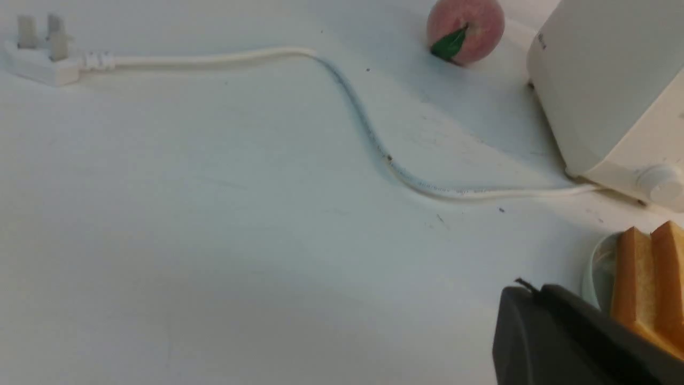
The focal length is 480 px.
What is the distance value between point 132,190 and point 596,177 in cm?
35.2

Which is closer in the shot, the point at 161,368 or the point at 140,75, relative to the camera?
the point at 161,368

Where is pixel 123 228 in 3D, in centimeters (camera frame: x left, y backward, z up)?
(10.5, -22.9, -1.4)

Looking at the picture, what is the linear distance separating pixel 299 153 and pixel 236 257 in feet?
0.324

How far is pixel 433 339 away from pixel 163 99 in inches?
8.53

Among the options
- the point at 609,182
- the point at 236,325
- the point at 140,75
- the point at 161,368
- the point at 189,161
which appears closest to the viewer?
the point at 161,368

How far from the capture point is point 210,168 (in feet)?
0.911

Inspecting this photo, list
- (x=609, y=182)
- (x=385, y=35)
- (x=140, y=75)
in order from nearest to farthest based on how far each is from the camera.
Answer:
1. (x=140, y=75)
2. (x=609, y=182)
3. (x=385, y=35)

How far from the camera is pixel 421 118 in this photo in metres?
0.410

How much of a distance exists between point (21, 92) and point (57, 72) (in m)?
0.021

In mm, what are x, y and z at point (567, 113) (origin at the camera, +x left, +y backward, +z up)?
(-195, -425, 75)

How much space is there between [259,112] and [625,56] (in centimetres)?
28.8

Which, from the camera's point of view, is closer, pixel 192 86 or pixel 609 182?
pixel 192 86

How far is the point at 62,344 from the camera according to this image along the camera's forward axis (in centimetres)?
18.4

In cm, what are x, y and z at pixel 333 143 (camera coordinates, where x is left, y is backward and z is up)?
(0.8, -33.8, 3.9)

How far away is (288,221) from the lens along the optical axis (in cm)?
27.1

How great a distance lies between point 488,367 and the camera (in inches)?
9.86

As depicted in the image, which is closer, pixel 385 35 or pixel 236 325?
pixel 236 325

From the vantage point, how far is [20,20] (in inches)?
10.42

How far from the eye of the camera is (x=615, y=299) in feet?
0.962

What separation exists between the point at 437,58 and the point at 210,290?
382mm

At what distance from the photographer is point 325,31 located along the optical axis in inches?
18.06

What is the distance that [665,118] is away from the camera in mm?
353
